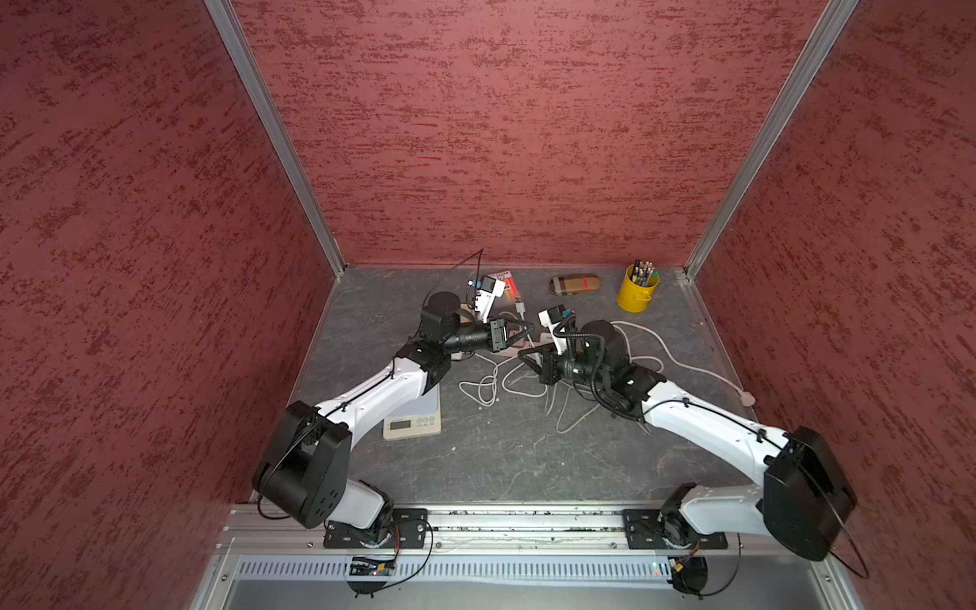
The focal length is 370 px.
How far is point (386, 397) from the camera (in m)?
0.532
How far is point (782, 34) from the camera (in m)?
0.760
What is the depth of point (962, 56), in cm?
54.1
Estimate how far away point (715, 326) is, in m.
1.146
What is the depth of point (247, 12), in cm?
73.0
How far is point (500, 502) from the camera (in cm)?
80.0
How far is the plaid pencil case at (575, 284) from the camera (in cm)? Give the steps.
Edge pixels: (549, 284), (601, 284)
True size ≈ 16.7 cm
Size in pixels = 601 - 549 = 52 px
Distance from the camera = focal length * true size / size in pixels = 370 * 16.7 / 52 = 118.8 cm
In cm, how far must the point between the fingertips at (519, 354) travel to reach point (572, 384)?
12.9
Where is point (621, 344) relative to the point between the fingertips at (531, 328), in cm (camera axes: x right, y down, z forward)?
13.8, 1.8, -13.9
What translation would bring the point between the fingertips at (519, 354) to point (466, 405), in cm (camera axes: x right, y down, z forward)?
-12.4, 15.1, 14.5
